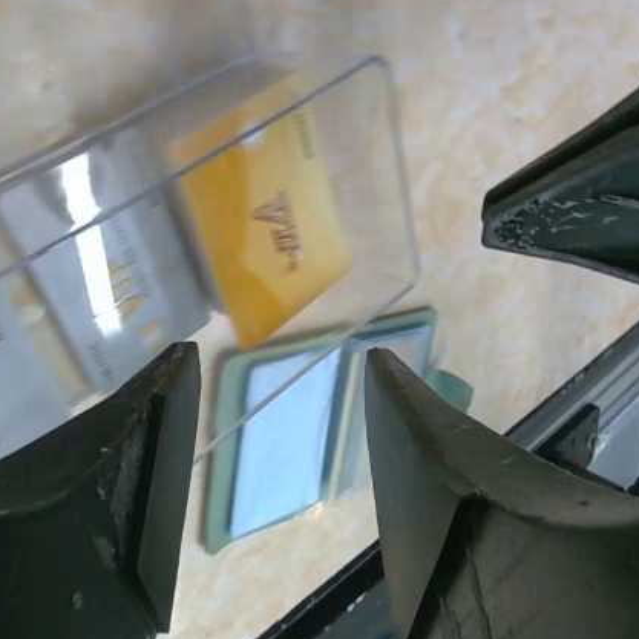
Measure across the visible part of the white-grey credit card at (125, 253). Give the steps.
Actual size ≈ 5.4 cm
Endpoints: (45, 296), (175, 227)
Size in the image = sqrt((175 - 45)^2 + (296 - 227)^2) = 147 px
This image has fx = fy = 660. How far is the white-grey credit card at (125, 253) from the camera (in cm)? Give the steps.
Depth = focal length * actual size / size in the image = 660 * 5.4 / 147 = 24.2 cm
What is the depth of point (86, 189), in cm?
22.9
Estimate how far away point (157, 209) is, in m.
0.25
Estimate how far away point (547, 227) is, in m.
0.19
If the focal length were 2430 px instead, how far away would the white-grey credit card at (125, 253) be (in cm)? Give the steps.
Depth = focal length * actual size / size in the image = 2430 * 5.4 / 147 = 89.3 cm
